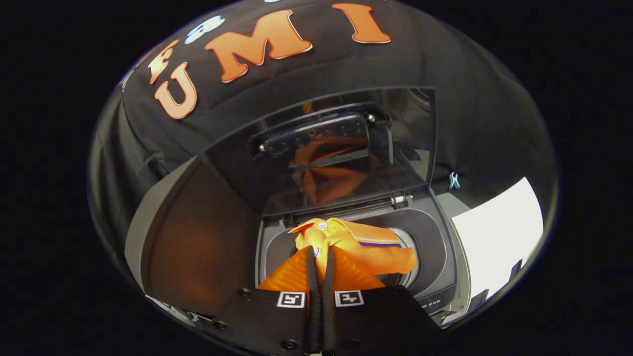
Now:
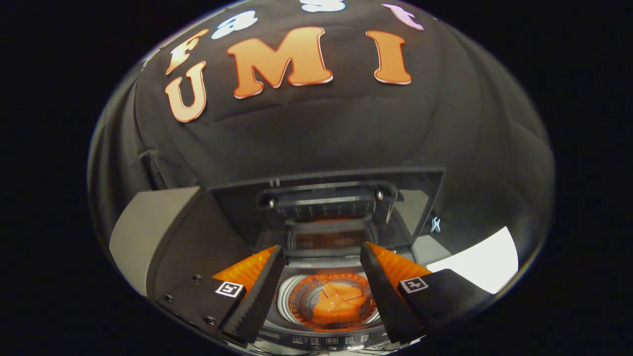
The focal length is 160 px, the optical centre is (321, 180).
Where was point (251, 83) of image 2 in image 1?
[236, 67]
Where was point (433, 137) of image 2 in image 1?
[429, 88]
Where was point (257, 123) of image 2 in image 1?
[251, 100]
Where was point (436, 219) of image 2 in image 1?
[453, 174]
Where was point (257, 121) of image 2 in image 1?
[250, 98]
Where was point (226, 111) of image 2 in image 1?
[218, 96]
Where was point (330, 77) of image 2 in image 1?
[310, 46]
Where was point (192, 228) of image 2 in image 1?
[195, 195]
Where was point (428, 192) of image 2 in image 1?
[426, 118]
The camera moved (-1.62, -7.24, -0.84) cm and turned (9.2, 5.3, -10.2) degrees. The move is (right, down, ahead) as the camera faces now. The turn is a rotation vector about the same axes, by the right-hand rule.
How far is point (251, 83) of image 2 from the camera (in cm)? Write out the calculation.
Match in image 1: (236, 67)
Lens distortion: too large to triangulate
Depth ≈ 43.2 cm
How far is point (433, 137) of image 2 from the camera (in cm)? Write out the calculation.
Match in image 1: (429, 88)
Lens distortion: too large to triangulate
Depth ≈ 56.8 cm
